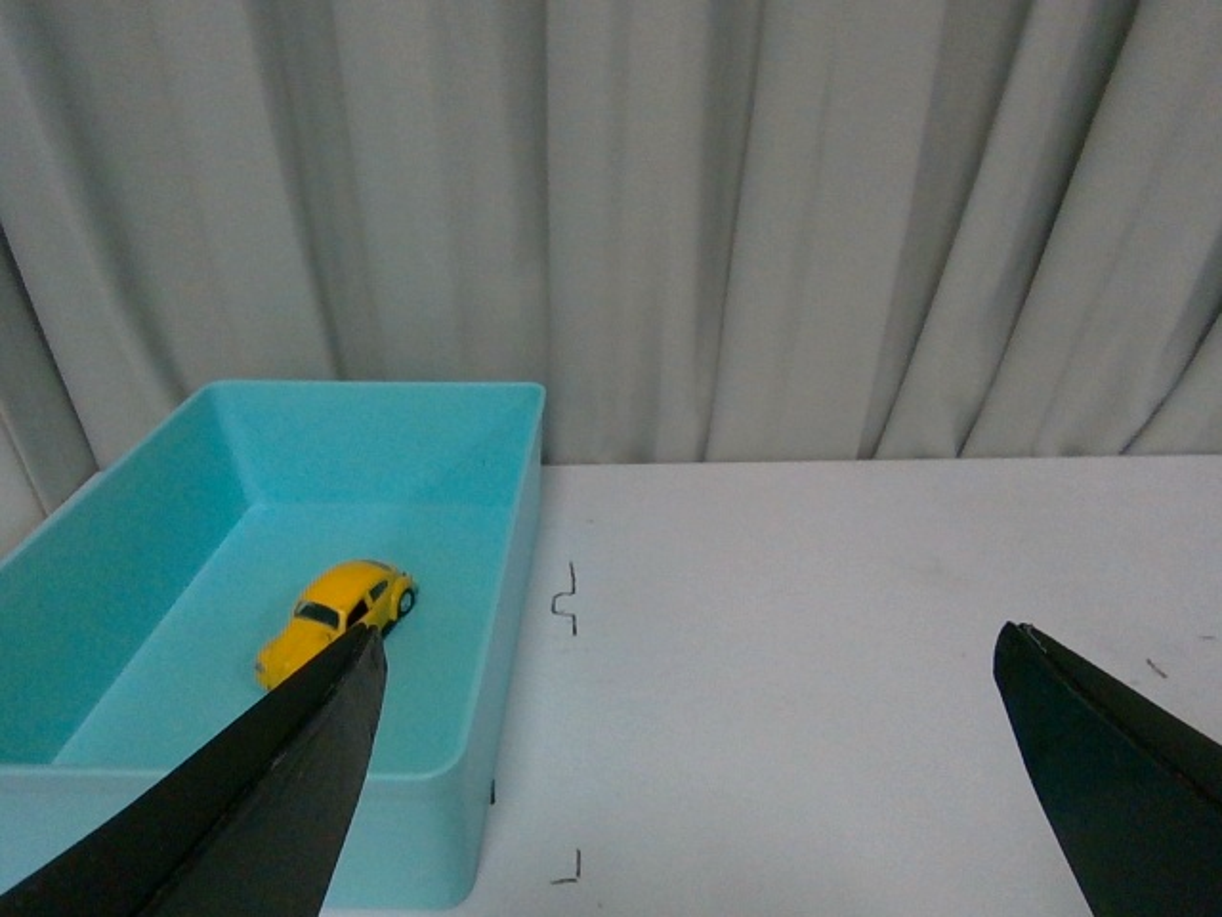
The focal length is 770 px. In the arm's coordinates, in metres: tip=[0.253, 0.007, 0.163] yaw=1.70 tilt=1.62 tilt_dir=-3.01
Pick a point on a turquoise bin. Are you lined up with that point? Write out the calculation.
Turquoise bin: at (501, 575)
Where the gripper would land, going straight down: below the picture
Offset right in the picture ≈ -0.054 m
Offset up in the picture ≈ 0.205 m
Picture right, in the arm's axes = (cos(yaw), sin(yaw)) = (cos(1.70), sin(1.70)) = (-0.129, 0.992)
Picture up, in the arm's axes = (-sin(yaw), cos(yaw)) = (-0.992, -0.129)
Move = offset right · picture right + offset up · picture up = -0.054 · (-0.129, 0.992) + 0.205 · (-0.992, -0.129) = (-0.196, -0.080) m
Goal = tip + move = (0.253, 0.007) + (-0.196, -0.080) = (0.057, -0.073) m
Distance to move = √((-0.196)² + (-0.080)²) = 0.212 m
Lined up (within 0.02 m)? 0.212 ≥ 0.02, so no
